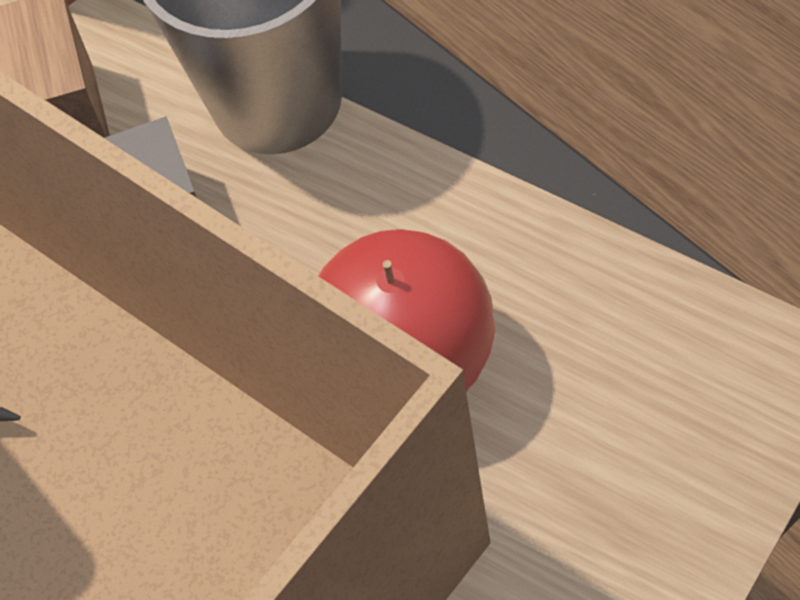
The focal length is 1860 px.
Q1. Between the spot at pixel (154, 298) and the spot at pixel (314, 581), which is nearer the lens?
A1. spot at pixel (314, 581)

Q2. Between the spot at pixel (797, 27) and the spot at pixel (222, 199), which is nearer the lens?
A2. spot at pixel (222, 199)

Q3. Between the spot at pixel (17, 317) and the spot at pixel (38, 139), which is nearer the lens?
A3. spot at pixel (38, 139)

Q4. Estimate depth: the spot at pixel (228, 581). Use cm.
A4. 57.8

